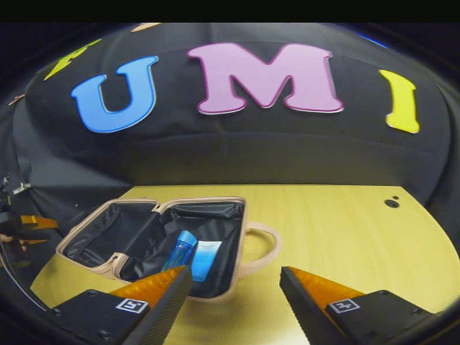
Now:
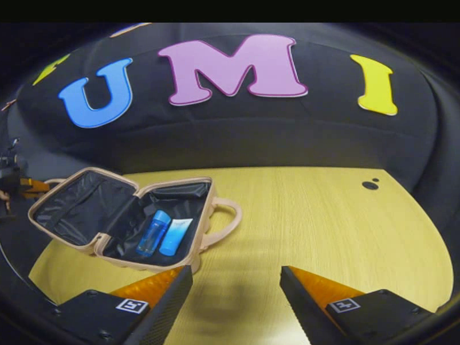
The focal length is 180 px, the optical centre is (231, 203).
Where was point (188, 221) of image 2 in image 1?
[217, 244]
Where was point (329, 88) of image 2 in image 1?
[361, 105]
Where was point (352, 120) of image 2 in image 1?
[379, 137]
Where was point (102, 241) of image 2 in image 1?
[119, 262]
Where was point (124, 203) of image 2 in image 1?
[144, 221]
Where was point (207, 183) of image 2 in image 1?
[237, 204]
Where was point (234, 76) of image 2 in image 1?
[272, 86]
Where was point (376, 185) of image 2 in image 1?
[397, 203]
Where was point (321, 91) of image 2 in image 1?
[354, 108]
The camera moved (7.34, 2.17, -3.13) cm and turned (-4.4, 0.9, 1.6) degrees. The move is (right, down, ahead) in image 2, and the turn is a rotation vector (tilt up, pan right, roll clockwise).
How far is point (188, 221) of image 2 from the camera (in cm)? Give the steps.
Match in image 1: (217, 244)
Lens distortion: too large to triangulate
Depth by eye ≈ 43.6 cm
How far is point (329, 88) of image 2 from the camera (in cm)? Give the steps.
Match in image 1: (361, 105)
Lens distortion: too large to triangulate
Depth by eye ≈ 33.8 cm
